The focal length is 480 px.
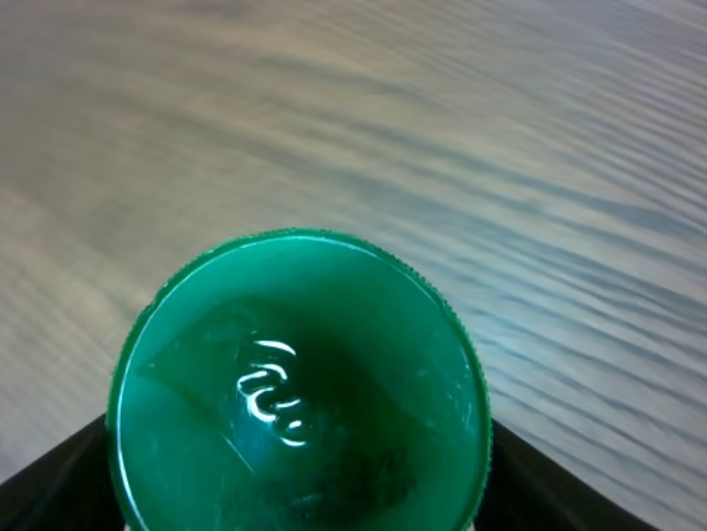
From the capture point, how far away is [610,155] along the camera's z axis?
0.179 metres

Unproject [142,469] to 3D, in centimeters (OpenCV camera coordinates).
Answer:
(-3.3, 3.2, 7.1)

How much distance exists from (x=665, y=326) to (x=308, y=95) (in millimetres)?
148

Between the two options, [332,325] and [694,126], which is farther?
[694,126]

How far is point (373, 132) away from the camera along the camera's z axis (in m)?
0.181

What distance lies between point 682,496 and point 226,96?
205 millimetres

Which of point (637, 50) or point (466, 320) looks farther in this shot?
point (637, 50)

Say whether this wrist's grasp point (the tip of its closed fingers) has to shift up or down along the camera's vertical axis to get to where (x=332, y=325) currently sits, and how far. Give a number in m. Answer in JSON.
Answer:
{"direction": "up", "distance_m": 0.024}

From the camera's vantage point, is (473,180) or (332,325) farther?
(473,180)

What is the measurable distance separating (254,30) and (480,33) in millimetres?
90

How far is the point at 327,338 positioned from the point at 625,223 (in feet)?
0.446

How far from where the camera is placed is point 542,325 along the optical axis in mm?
166

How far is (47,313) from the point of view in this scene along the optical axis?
0.545ft

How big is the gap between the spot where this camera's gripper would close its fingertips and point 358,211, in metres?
0.097

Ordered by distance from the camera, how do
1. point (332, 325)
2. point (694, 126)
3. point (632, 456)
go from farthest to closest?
point (694, 126) > point (632, 456) > point (332, 325)

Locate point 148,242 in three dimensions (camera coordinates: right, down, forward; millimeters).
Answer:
(-77, -9, 172)

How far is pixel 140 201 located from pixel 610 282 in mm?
170

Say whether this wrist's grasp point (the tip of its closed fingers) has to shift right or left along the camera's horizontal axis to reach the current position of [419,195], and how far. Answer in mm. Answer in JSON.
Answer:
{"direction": "right", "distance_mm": 33}

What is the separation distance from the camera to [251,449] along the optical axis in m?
0.077

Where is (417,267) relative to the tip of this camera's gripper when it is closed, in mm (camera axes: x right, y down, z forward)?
(32, -34, 75)

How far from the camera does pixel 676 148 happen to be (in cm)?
17.9

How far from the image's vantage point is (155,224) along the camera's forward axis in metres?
0.173

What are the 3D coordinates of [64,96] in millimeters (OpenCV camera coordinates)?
(-120, -70, 185)

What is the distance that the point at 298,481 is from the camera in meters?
0.078

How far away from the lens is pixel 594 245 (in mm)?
172

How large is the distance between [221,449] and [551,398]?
0.396 ft

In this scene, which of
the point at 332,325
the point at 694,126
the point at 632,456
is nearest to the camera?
the point at 332,325
